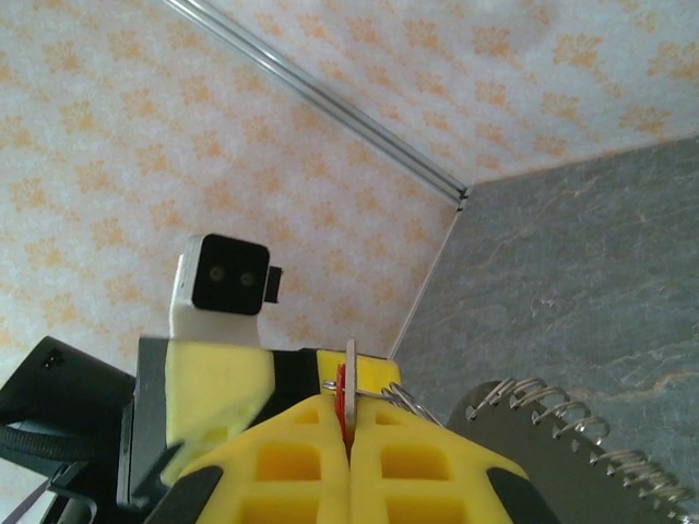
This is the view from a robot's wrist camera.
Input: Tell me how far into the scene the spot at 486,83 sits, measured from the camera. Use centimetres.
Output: Depth: 56.9 centimetres.
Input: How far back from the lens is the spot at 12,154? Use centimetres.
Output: 64.9 centimetres, roughly.
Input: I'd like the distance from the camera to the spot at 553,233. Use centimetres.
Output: Close to 58.2 centimetres.
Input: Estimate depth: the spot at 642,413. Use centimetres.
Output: Close to 37.4 centimetres.
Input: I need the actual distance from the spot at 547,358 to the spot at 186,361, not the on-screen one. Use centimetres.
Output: It's about 45.0 centimetres.
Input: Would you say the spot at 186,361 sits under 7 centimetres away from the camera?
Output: No
